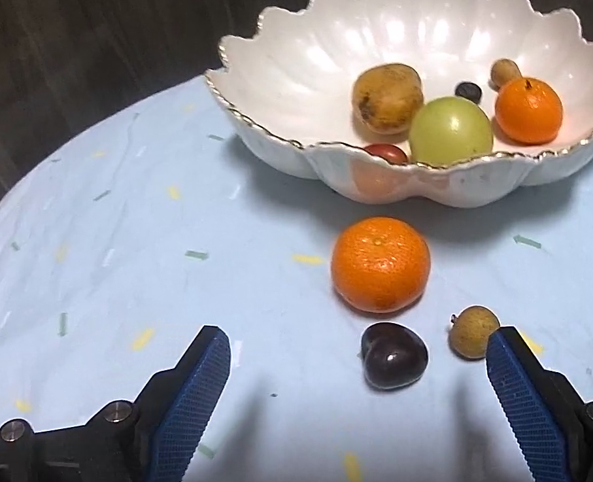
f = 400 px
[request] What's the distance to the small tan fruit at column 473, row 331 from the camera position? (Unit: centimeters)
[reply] approx. 14.9 cm
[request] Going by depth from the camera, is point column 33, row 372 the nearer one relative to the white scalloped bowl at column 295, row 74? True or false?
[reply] true
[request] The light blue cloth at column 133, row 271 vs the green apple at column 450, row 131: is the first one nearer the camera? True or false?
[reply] false
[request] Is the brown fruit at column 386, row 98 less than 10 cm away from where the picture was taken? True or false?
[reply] false
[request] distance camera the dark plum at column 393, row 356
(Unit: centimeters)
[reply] approx. 14.9 cm
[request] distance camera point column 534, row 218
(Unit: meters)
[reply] approx. 0.197 m
